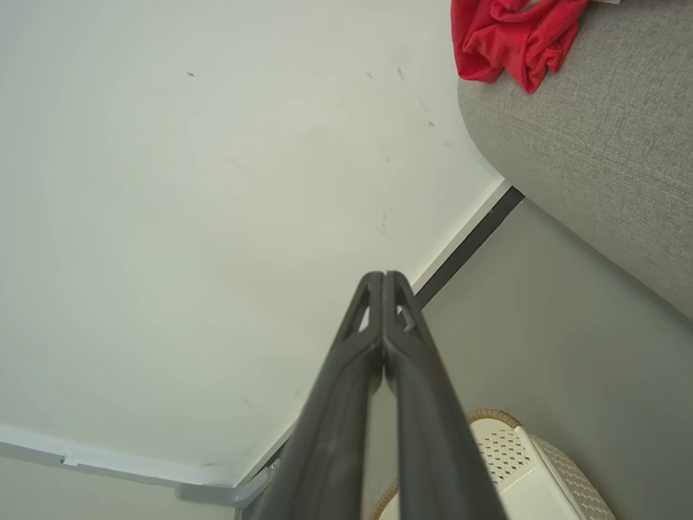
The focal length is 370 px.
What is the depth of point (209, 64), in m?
0.512
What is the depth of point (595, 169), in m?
0.258
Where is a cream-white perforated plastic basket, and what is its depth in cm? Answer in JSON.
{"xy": [546, 478], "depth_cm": 35.1}
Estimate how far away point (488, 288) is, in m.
0.720
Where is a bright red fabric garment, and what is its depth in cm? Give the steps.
Location: (512, 39)
Edges: (452, 30), (577, 30)
Size in pixels = 577 - 452 = 125 px
Physical size: about 10.2 cm
Distance = focal length * physical size / size in pixels = 370 * 10.2 / 125 = 30.2 cm
